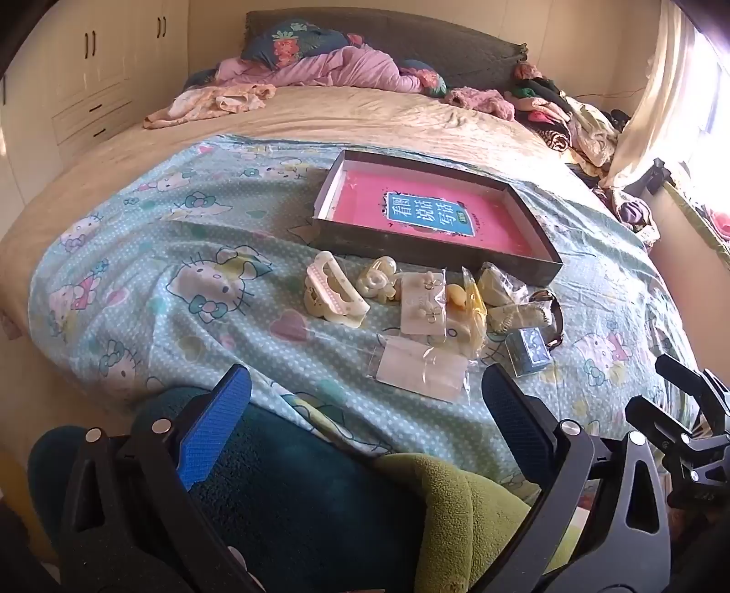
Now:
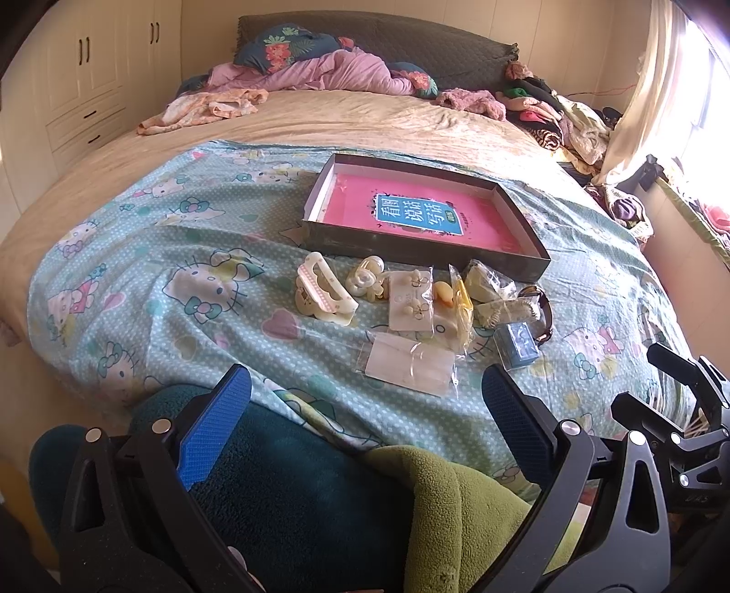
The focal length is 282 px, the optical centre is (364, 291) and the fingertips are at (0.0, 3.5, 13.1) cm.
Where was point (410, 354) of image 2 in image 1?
[422, 359]
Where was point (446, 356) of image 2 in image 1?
[459, 361]
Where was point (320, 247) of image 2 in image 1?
[330, 246]
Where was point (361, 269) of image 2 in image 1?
[373, 270]
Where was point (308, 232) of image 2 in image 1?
[318, 230]
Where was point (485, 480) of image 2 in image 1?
[496, 489]
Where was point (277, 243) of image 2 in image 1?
[286, 241]
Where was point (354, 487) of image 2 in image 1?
[365, 496]
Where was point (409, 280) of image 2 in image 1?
[422, 282]
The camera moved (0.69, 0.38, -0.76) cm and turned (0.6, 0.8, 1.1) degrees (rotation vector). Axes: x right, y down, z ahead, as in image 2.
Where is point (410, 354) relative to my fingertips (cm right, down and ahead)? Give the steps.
Match in image 1: (422, 359)
Lens distortion: small
Without the rotation = (422, 359) rotated by (-0.6, -0.8, -1.1) degrees = (419, 361)
Parallax in x = 419 - 410 = 9 px, too small to triangulate
Depth by eye ≈ 22.4 cm
Right of the camera = (x - centre x) · depth / focal length = (410 - 364) · 22.4 / 282 = 3.7 cm
Down from the camera = (y - centre y) · depth / focal length = (354 - 291) · 22.4 / 282 = 5.0 cm
From the fingertips = (right, down, depth) - fingertips = (3.7, 5.0, 22.4) - (0.0, 3.5, 13.1) = (3.7, 1.5, 9.3) cm
Between the fingers? no
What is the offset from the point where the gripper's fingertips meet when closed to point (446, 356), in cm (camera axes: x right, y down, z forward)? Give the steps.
Match in image 1: (459, 361)
Lens distortion: too large to triangulate
Depth by eye ≈ 22.5 cm
Right of the camera ≈ 6.9 cm
Down from the camera ≈ 5.4 cm
From the fingertips = (right, down, depth) - fingertips = (6.9, 5.4, 22.5) - (0.0, 3.5, 13.1) = (6.9, 1.9, 9.4) cm
Between the fingers? no
